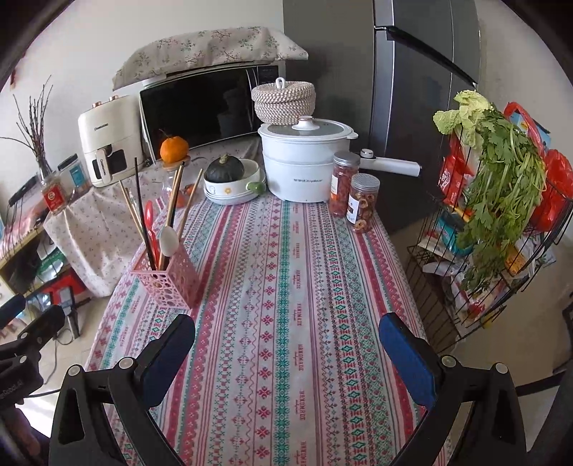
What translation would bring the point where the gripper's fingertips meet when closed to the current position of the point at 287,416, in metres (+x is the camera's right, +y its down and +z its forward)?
(-0.002, 0.165, 0.088)

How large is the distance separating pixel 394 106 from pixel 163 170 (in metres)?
0.743

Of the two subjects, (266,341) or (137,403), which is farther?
(266,341)

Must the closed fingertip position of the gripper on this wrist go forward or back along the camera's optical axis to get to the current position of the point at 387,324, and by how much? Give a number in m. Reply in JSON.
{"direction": "back", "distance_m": 0.035}

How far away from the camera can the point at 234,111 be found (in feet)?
1.922

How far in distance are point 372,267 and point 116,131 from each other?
80.8 cm

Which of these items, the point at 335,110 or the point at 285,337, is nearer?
the point at 285,337

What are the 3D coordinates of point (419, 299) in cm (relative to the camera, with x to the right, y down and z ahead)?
(36.6, 13.3, 52.8)

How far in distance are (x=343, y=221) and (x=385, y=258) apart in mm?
136

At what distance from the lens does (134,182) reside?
584 millimetres

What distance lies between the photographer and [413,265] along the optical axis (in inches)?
21.32

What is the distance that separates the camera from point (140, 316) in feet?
1.058

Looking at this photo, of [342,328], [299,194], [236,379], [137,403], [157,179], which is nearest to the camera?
[137,403]

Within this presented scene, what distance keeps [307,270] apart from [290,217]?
0.161 m

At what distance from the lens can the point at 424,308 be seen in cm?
50.8

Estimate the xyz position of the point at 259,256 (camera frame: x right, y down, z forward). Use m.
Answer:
(-0.054, 0.008, 0.423)

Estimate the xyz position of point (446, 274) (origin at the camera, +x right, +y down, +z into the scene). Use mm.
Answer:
(365, 50, 413)

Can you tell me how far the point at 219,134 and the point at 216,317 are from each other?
571mm

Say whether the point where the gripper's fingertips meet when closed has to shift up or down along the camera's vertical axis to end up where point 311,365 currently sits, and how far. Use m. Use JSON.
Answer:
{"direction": "down", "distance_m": 0.116}

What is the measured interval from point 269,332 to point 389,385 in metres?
0.189

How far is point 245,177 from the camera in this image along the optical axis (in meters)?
0.534

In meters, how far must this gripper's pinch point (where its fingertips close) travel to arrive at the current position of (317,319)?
0.207

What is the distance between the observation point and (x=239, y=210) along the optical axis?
1.751ft

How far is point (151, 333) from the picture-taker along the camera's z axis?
30.0 cm

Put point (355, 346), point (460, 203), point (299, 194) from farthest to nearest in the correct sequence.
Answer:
point (299, 194), point (460, 203), point (355, 346)

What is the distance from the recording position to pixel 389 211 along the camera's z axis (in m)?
0.765

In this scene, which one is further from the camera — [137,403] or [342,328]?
[342,328]
